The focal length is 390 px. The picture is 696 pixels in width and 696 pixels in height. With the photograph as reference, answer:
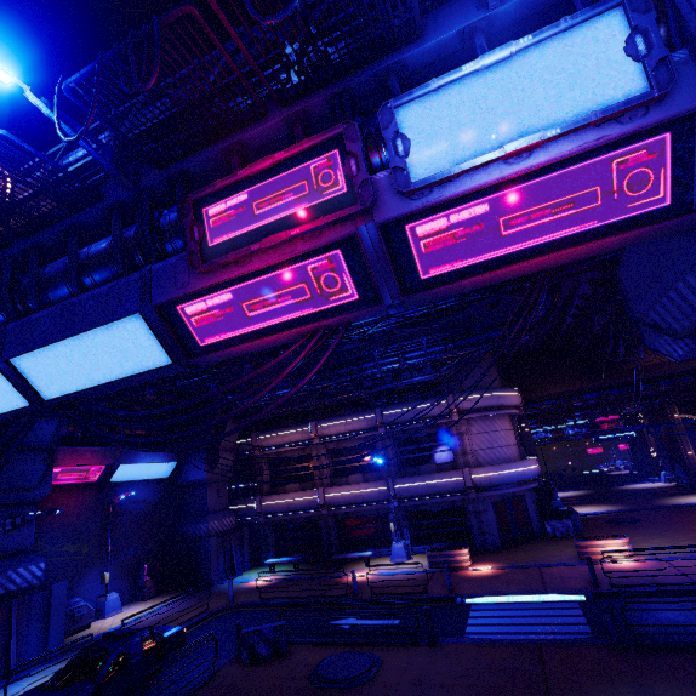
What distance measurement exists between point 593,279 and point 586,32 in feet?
47.9

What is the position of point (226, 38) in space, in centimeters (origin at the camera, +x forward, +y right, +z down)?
(5069, -1567, -3977)

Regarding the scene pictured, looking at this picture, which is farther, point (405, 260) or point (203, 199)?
point (203, 199)

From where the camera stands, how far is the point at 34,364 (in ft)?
32.0

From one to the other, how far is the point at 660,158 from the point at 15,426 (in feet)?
51.1

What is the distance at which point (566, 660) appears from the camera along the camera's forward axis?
1002 cm

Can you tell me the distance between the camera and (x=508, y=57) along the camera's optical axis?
584cm

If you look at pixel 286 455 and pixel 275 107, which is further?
pixel 286 455

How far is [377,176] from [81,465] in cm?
2240

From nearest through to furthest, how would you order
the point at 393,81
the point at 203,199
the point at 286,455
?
1. the point at 393,81
2. the point at 203,199
3. the point at 286,455

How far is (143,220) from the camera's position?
8.73 meters

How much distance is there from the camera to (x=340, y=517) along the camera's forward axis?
26.3 meters

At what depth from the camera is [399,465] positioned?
2594cm

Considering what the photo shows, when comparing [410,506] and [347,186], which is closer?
[347,186]

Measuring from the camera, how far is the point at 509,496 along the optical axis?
2422 centimetres

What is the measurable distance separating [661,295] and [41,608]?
23.2 metres

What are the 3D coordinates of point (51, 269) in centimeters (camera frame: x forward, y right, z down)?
(1009, -771, -203)

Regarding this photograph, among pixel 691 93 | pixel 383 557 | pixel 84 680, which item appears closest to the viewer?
pixel 691 93

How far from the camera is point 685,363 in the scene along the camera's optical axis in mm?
27698

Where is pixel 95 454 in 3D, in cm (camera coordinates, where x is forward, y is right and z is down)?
(2153, -1417, 596)

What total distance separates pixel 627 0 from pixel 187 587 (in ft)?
98.7

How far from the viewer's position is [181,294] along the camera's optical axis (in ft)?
26.1

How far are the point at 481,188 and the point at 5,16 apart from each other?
58940 millimetres
